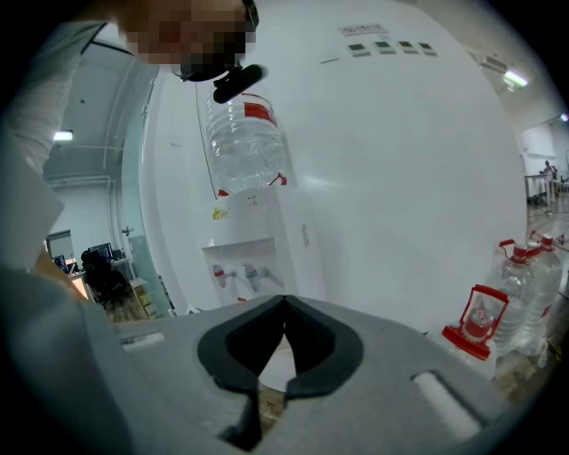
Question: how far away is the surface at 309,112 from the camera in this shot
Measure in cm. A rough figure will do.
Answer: Approximately 44cm.

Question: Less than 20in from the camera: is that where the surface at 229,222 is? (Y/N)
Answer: Y.

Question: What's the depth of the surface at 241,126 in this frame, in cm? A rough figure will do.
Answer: Approximately 30cm.

